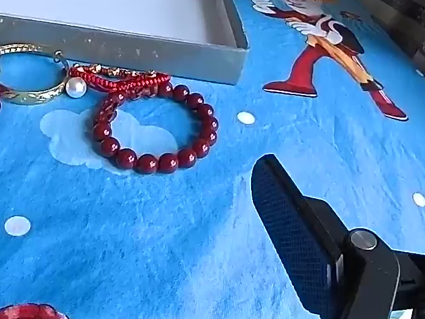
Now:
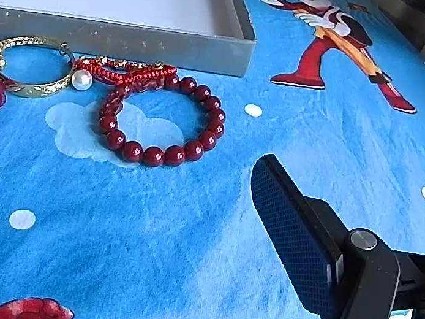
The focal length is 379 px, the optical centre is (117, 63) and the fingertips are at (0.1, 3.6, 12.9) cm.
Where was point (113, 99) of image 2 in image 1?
[107, 107]
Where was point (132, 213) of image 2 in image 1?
[127, 219]
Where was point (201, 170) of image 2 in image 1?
[194, 177]
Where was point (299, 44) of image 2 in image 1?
[291, 52]
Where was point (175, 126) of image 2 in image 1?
[168, 134]
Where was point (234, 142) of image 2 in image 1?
[227, 149]
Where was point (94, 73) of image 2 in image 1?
[88, 81]
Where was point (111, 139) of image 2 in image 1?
[105, 146]
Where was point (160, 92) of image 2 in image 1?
[153, 99]
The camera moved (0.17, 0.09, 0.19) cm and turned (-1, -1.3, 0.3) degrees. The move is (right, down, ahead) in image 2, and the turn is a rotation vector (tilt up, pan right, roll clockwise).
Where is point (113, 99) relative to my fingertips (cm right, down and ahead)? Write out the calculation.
Same point in image 1: (107, 107)
Lens distortion: small
With the camera's turn undone = (107, 107) rotated by (1, 1.3, -0.3) degrees = (116, 100)
Shift in x = 116 − 113 = 3 px, too small to triangulate
Depth by eye ≈ 22.8 cm
Right of the camera = (x − centre x) × depth / focal length = (113 − 117) × 22.8 / 379 = -0.2 cm
Down from the camera = (y − centre y) × depth / focal length = (99 − 63) × 22.8 / 379 = 2.2 cm
From the fingertips = (right, down, depth) − fingertips = (-0.2, 2.2, 22.8) − (0.1, 3.6, 12.9) = (-0.3, -1.4, 9.9) cm
Would the fingertips close on that exact spot? no
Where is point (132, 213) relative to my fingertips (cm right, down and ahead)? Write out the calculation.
Same point in image 1: (127, 219)
Lens distortion: too large to triangulate
Depth by eye ≈ 17.4 cm
Right of the camera ≈ 0.7 cm
Down from the camera ≈ 7.3 cm
From the fingertips = (right, down, depth) − fingertips = (0.7, 7.3, 17.4) − (0.1, 3.6, 12.9) = (0.6, 3.7, 4.5) cm
Would the fingertips close on that exact spot? no
